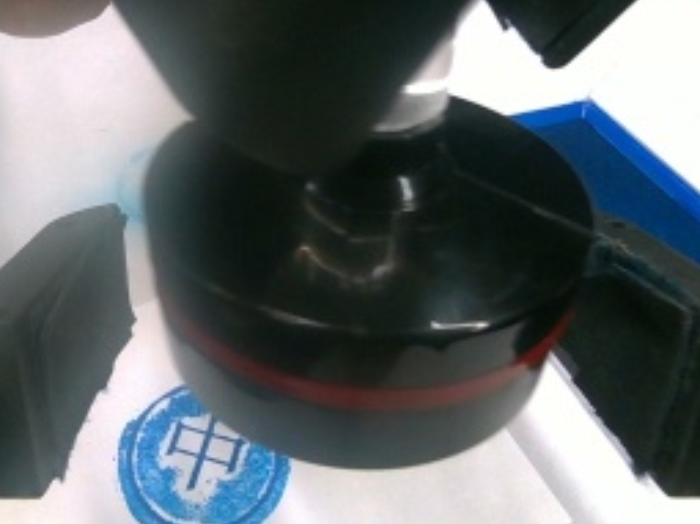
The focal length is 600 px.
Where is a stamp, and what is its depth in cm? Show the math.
Position in the image: (201, 478)
Edges: (124, 429), (259, 523)
Size in the image = sqrt((259 - 124)**2 + (523 - 429)**2) = 165 px
Physical size ~ 4.2 cm
Distance from the camera = focal length * physical size / size in the image = 600 * 4.2 / 165 = 15.3 cm
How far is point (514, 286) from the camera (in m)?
0.081
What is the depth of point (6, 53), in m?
0.264
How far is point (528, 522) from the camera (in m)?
0.151
